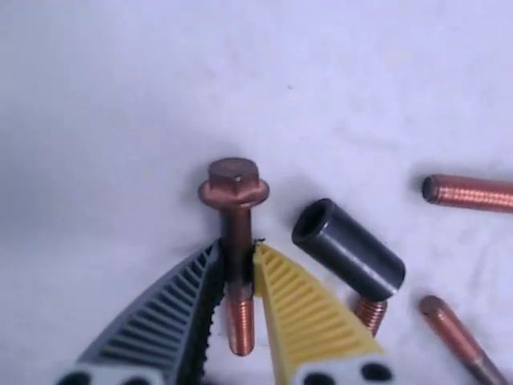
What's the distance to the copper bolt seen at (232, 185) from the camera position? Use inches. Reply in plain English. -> Measured from the camera, the copper bolt seen at (232, 185) is 4 in away.
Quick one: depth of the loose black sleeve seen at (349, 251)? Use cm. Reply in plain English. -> The loose black sleeve seen at (349, 251) lies at roughly 11 cm from the camera.
